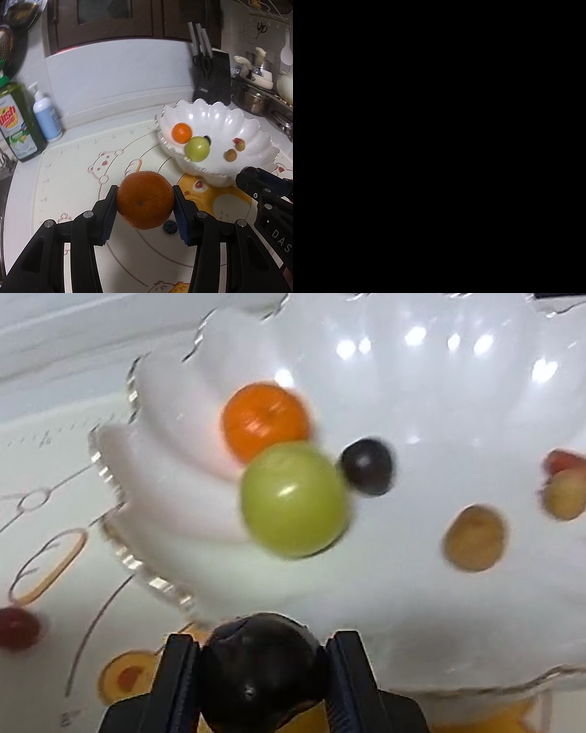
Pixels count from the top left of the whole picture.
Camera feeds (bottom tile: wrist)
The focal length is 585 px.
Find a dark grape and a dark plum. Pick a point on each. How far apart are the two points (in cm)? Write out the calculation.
Dark grape: pixel (367, 467), depth ≈ 27.3 cm
Dark plum: pixel (260, 680), depth ≈ 11.0 cm
Gap across the image ≈ 7.1 cm
Depth gap = 27.3 − 11.0 = 16.3 cm
Straight-line distance = √(gap across the image² + depth gap²) = √(7.1² + 16.3²) = 17.8 cm
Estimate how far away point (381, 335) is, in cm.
34.3
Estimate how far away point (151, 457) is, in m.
0.270
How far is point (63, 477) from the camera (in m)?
0.350
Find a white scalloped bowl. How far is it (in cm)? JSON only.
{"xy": [584, 584], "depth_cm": 21.9}
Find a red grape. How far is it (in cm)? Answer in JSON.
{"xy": [7, 628], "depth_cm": 24.4}
